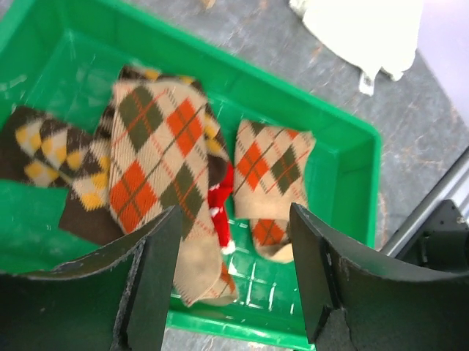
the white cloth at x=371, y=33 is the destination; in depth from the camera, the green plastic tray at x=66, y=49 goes farther
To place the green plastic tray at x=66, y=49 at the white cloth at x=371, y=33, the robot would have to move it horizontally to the right in the image.
